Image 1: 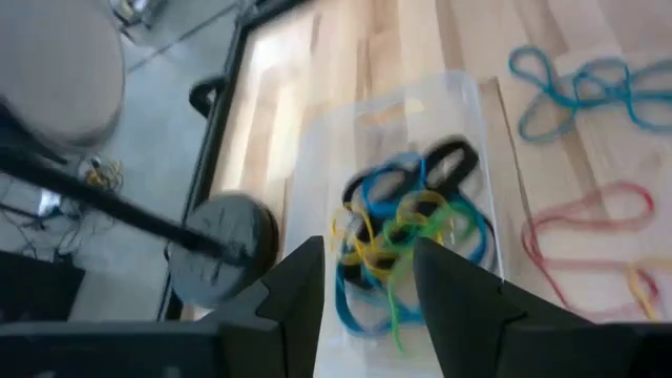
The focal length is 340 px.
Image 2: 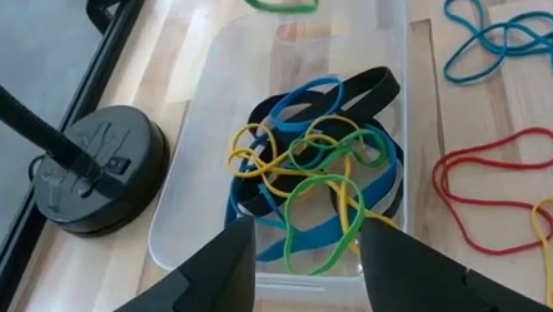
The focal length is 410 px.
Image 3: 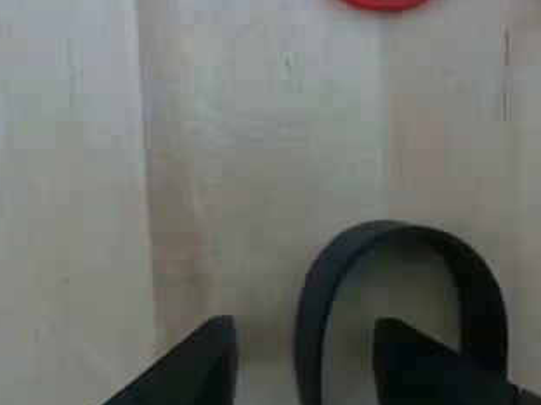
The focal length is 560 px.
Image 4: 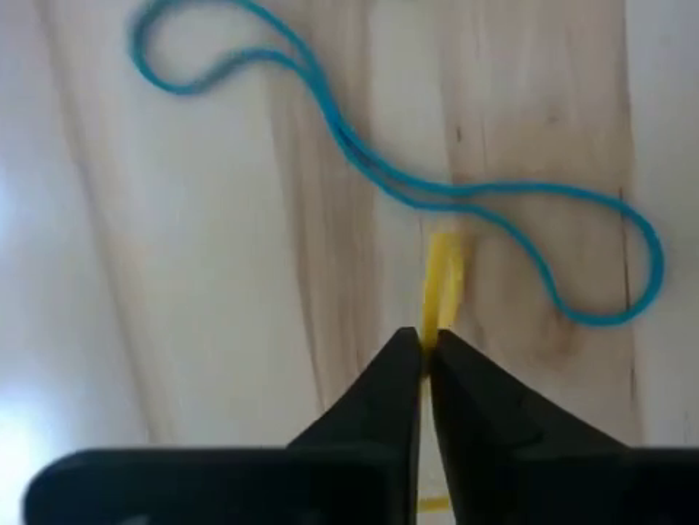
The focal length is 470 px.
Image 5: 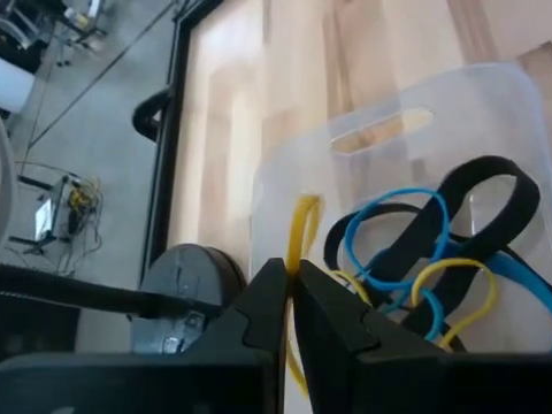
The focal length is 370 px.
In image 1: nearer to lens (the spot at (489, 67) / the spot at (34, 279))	the spot at (489, 67)
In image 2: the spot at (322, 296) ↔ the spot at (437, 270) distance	19 cm
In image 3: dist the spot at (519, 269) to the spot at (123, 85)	9 cm
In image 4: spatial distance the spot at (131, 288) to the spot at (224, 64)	7 cm
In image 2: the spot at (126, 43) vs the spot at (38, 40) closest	the spot at (126, 43)
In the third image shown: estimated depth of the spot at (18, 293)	10 cm
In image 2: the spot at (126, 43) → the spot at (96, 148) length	20 cm
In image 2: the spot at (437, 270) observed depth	7 cm
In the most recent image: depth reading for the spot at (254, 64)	40 cm
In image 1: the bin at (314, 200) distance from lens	35 cm
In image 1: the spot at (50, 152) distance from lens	16 cm
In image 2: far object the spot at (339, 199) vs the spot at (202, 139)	the spot at (202, 139)
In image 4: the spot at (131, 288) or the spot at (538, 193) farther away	the spot at (131, 288)
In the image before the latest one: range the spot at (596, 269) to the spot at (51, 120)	15 cm
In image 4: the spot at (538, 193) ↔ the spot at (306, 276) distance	6 cm
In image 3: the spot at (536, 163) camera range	12 cm
